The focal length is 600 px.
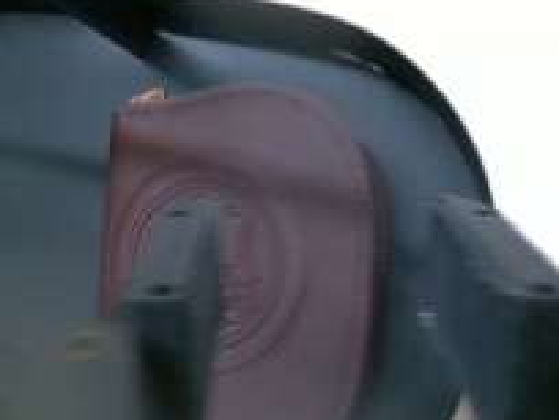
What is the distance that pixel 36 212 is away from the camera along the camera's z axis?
0.228m

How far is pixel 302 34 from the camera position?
19.0 centimetres

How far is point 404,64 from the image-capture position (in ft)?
0.567

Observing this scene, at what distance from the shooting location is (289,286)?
158mm

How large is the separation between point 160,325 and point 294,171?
0.089 metres

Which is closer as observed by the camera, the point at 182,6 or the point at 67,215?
the point at 182,6

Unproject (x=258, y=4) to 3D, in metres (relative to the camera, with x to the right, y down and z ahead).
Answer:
(-0.006, -0.062, 0.180)

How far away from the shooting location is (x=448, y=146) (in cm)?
17.6

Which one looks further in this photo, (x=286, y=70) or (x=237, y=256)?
(x=286, y=70)

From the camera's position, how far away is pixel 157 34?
222 millimetres

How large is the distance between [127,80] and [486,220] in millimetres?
166

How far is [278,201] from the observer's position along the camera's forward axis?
160mm

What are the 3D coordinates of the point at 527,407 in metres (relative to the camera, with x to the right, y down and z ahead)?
(0.032, 0.025, 0.076)

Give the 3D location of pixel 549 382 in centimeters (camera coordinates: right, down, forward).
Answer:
(3.4, 2.2, 7.5)

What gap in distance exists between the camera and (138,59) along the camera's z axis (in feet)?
0.734

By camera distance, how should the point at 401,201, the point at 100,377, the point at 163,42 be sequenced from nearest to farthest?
the point at 100,377 → the point at 401,201 → the point at 163,42

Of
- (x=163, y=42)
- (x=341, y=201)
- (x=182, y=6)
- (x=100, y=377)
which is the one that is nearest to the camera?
(x=100, y=377)

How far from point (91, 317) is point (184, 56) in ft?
0.326

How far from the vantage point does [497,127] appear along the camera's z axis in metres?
0.176

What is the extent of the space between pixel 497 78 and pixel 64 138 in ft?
0.517

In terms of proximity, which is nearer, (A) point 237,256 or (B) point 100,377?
(B) point 100,377

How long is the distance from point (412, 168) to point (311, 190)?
0.127 feet
